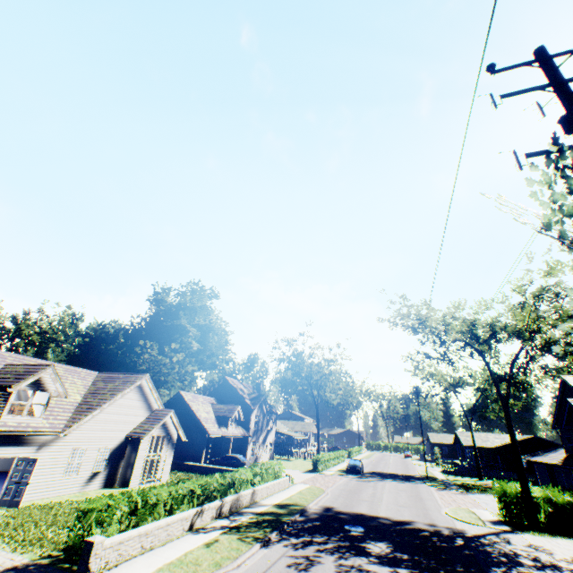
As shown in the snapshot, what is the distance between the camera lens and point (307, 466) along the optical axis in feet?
138

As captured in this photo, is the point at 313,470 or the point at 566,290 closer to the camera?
the point at 566,290

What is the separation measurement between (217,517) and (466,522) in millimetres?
15984

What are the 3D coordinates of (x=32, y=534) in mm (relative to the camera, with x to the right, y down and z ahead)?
(-10251, 9997, 11570)

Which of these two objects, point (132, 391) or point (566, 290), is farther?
point (132, 391)

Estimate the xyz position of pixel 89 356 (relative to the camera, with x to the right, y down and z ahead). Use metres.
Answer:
(-38.16, 13.58, 55.38)

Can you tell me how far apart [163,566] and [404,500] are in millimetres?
21272

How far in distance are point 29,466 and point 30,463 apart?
16cm

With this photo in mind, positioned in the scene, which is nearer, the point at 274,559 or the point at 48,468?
the point at 274,559

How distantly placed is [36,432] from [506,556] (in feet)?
81.4

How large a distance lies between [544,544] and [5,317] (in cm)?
7440

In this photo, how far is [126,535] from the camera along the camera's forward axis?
10.2 metres

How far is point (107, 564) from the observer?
31.0 feet

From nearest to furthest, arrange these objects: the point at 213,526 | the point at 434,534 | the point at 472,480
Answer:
1. the point at 213,526
2. the point at 434,534
3. the point at 472,480

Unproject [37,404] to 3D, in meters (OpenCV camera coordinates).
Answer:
(-14.55, 6.87, 16.72)

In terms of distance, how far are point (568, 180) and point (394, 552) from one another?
16.2 meters

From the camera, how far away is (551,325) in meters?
20.8

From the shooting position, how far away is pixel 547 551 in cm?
1451

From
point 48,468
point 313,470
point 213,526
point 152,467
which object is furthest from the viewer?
point 313,470

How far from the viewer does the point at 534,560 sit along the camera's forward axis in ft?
42.9

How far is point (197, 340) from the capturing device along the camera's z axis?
240 ft

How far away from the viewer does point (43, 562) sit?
9.56m

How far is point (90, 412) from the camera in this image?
19.0 m
